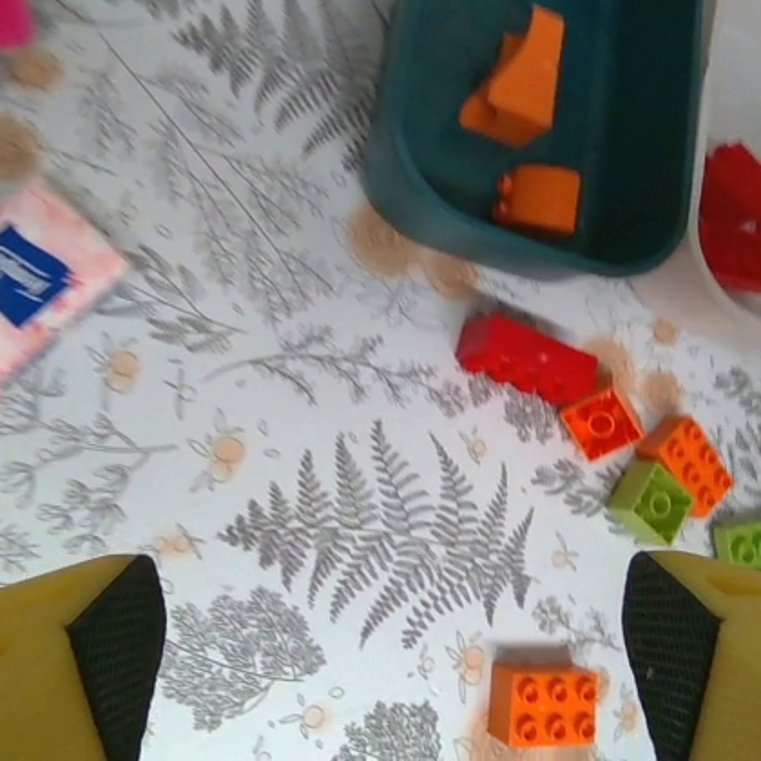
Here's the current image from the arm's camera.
**Question:** Estimate the distance from the camera to the red lego seen at (500, 348).
1. 33.5 cm
2. 15.8 cm
**Answer:** 1.

**Question:** Along the viewing direction, how far away is the orange brick seen at (540, 705)?
1. 19.3 cm
2. 32.5 cm
3. 11.5 cm
4. 54.7 cm
**Answer:** 2.

**Question:** Length of the red lego seen at (500, 348) (longest side)?
1. 1.5 cm
2. 4.2 cm
3. 2.5 cm
4. 7.0 cm
**Answer:** 4.

